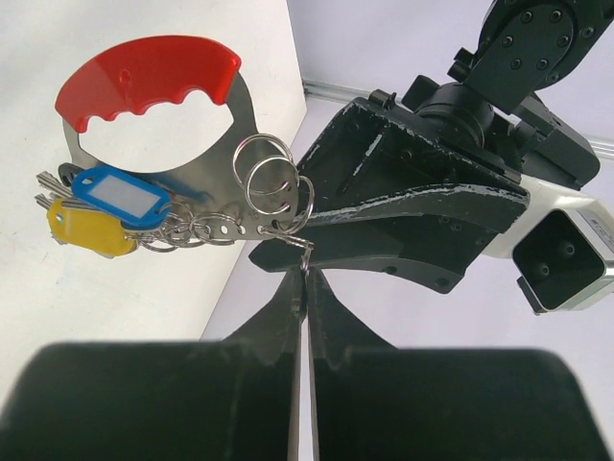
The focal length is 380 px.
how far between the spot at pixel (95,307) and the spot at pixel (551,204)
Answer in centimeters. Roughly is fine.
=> It's about 48 centimeters.
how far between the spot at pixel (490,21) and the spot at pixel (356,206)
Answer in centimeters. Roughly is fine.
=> It's about 14 centimeters.
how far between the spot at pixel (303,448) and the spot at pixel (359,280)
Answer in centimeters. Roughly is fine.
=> It's about 33 centimeters.
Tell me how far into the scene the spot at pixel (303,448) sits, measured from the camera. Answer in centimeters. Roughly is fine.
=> It's 66 centimeters away.
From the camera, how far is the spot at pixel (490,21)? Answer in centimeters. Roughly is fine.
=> Approximately 21 centimeters.
